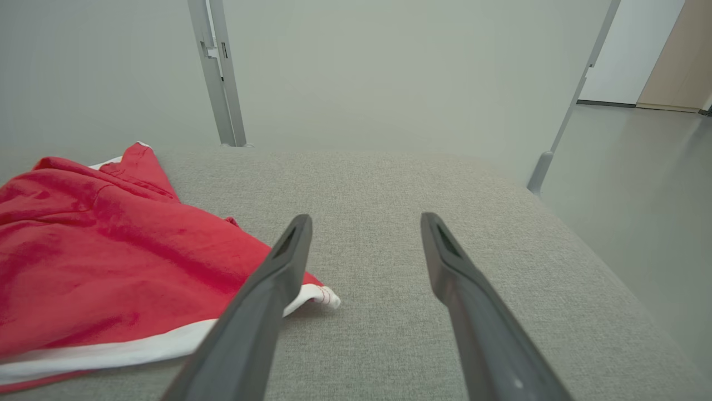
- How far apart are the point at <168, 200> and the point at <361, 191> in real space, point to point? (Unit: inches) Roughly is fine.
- about 8 inches
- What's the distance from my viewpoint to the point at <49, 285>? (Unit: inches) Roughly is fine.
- about 8 inches
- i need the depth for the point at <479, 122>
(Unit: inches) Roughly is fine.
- about 32 inches
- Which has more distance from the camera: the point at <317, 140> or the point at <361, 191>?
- the point at <317, 140>
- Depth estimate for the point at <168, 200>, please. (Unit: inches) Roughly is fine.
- about 11 inches
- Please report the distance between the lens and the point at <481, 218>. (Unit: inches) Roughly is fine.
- about 13 inches
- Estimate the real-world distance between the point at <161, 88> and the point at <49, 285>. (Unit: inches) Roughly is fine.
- about 27 inches
